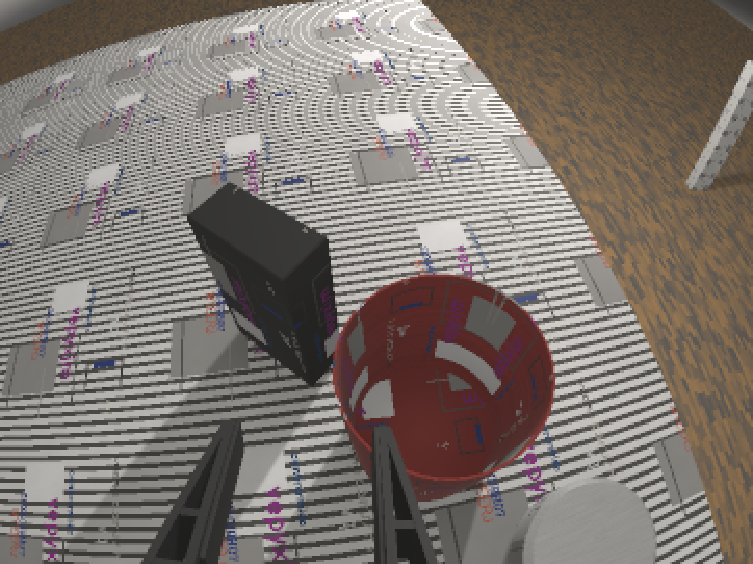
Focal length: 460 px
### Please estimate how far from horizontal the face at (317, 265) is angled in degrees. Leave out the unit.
89

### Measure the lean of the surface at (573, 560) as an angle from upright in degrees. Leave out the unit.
90

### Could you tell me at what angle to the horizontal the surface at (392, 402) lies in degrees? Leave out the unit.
0

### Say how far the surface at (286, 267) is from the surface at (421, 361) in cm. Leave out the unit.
12.9

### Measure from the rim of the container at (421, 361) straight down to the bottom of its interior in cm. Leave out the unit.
9.5

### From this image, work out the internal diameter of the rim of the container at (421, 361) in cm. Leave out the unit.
9.7

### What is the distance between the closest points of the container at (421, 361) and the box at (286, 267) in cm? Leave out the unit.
2.5

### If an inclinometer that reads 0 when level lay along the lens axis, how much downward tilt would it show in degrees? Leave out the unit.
55

